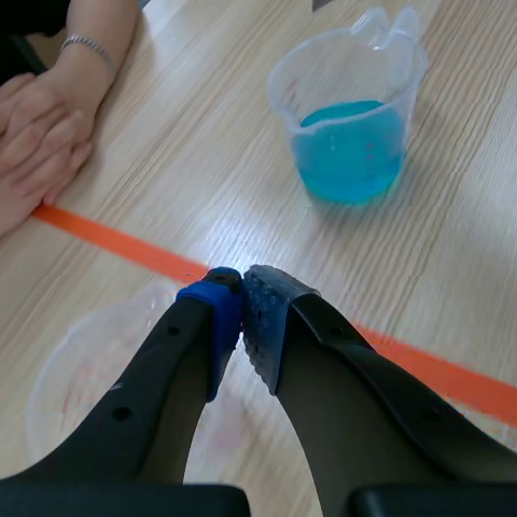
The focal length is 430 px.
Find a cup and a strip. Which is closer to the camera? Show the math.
Cup: at (343, 88), depth ≈ 31.0 cm
Strip: at (515, 406), depth ≈ 20.8 cm
Depths: 20.8 < 31.0
Answer: strip
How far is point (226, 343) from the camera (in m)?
0.112
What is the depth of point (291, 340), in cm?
9.7
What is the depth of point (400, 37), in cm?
25.7
